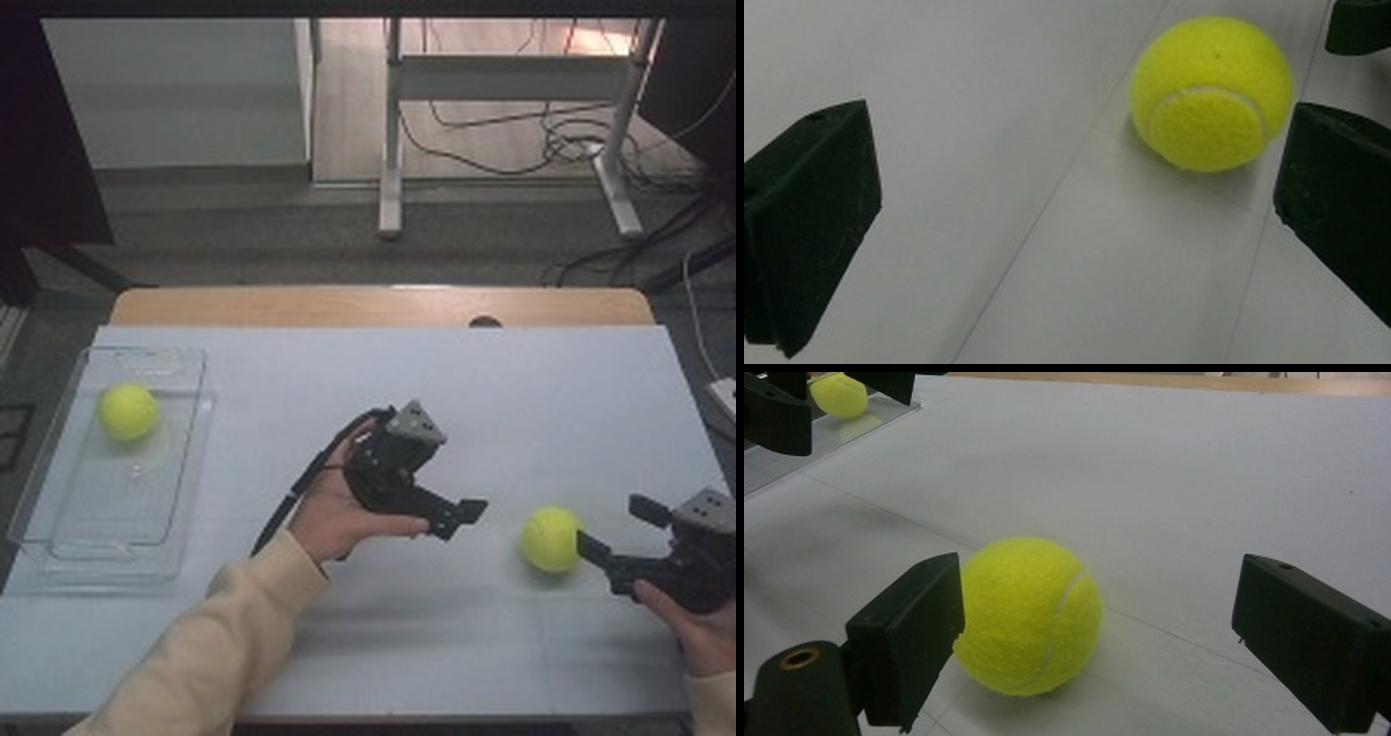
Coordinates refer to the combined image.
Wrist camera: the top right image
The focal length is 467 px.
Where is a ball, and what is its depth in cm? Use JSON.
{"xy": [1212, 92], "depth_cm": 17.5}
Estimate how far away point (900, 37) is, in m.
0.235
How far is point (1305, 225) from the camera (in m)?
0.089
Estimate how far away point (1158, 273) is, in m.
0.196
